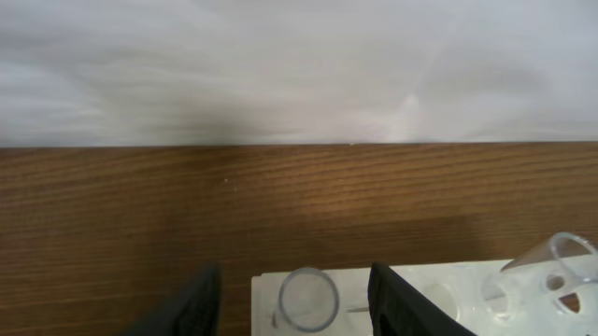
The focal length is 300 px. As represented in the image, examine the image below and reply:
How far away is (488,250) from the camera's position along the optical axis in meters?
0.24

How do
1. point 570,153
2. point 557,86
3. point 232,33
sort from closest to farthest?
point 232,33
point 557,86
point 570,153

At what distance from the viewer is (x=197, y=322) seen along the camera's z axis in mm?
85

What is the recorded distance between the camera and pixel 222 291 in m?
0.20

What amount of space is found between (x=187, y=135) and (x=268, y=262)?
5.18 inches

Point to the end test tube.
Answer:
(308, 298)

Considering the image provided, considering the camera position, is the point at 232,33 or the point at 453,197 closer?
the point at 232,33

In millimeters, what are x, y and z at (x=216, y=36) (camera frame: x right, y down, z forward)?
(-49, -84, 192)

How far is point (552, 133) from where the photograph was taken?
0.30 metres

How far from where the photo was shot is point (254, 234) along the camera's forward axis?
9.08 inches

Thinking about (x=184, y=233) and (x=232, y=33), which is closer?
(x=232, y=33)

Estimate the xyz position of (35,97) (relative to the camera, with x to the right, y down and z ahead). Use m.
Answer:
(-0.189, -0.052, 0.220)

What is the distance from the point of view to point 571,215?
26.4cm

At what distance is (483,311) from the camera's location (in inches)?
4.87

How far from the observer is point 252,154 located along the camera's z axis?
274 millimetres

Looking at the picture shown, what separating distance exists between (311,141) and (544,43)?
0.616 ft

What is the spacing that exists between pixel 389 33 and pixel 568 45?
138 millimetres

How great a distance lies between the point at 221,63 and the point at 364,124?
5.26 inches
